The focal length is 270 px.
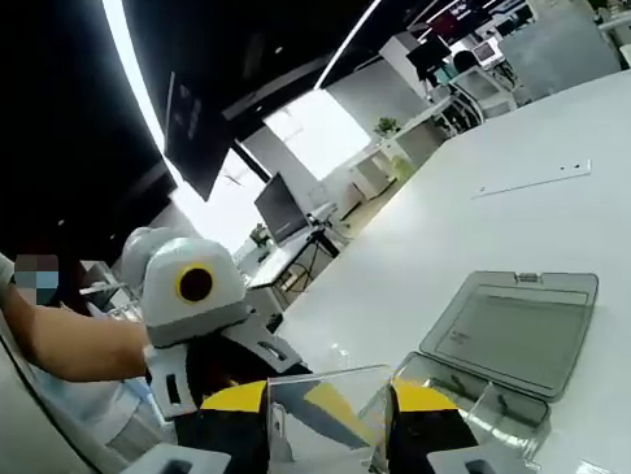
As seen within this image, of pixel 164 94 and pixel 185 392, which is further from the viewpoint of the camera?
pixel 164 94

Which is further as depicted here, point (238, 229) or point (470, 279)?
point (238, 229)

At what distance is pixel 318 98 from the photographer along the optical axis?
4.96m

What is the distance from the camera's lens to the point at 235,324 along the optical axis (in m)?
0.19

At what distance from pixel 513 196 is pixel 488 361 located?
13.67 inches

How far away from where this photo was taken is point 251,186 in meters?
4.20

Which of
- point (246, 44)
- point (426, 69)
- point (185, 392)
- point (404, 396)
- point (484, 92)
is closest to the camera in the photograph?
point (404, 396)

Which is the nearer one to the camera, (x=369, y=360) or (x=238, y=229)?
(x=369, y=360)

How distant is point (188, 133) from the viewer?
2.848ft

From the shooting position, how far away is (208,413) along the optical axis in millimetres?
69

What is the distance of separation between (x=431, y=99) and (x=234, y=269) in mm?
4532

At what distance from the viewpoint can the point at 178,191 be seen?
4.02 m

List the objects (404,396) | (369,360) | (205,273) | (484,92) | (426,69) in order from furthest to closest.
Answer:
(426,69)
(484,92)
(369,360)
(205,273)
(404,396)

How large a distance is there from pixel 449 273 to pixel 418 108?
19.786ft

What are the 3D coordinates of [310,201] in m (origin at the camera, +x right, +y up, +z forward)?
(-0.078, 0.621, 4.822)

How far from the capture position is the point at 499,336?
8.15 inches

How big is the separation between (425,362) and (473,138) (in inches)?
37.70

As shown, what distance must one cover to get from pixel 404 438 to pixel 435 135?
169.31 inches

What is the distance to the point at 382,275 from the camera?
56.1 cm

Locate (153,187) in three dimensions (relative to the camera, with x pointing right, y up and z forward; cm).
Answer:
(-255.6, 83.7, 377.1)

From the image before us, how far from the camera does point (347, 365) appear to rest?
388 mm

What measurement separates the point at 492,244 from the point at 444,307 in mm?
128

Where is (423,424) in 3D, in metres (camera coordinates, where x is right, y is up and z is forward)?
(0.035, -0.058, 0.067)
